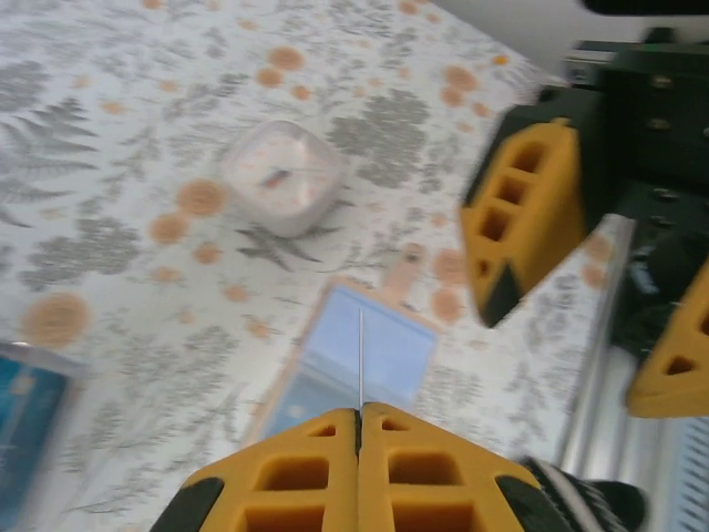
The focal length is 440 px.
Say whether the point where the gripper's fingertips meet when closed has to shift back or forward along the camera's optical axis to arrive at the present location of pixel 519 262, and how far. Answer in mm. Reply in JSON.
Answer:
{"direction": "forward", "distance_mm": 42}

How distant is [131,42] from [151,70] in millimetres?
45

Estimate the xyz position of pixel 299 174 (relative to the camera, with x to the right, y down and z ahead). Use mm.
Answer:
(-44, -80, 381)

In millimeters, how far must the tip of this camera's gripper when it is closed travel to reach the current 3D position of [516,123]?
109

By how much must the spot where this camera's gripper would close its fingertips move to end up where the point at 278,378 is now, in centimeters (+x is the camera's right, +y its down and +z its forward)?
(-5.6, 5.0, 23.5)

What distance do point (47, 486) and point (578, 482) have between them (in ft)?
1.219

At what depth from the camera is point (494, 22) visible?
67.5cm

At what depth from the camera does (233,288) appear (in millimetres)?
355

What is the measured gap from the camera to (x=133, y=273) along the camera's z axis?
34.2 cm

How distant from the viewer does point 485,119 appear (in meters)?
0.528

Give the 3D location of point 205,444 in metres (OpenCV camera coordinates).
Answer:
(-0.099, 0.123, 0.298)

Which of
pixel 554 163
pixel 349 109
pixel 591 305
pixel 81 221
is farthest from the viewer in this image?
pixel 349 109

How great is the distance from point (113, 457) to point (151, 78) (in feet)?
1.166

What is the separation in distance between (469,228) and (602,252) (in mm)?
399

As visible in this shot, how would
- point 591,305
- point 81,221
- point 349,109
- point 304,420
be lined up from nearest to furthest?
point 304,420
point 81,221
point 591,305
point 349,109

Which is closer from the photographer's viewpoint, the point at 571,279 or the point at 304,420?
the point at 304,420

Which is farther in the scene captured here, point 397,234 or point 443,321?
point 397,234

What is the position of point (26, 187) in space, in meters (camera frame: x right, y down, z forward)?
(-0.266, -0.064, 0.354)

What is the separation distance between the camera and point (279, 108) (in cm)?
45.9

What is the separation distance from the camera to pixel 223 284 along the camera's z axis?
35.5 centimetres

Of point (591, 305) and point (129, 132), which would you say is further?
point (591, 305)

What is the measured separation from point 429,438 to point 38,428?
0.291 meters

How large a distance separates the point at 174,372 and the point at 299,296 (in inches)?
4.40

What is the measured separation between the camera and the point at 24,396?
10.24 inches

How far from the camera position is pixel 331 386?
1.081 ft

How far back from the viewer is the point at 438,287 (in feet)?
1.311

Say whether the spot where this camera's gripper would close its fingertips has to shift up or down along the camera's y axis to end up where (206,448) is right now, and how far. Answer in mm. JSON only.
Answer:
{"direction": "down", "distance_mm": 90}
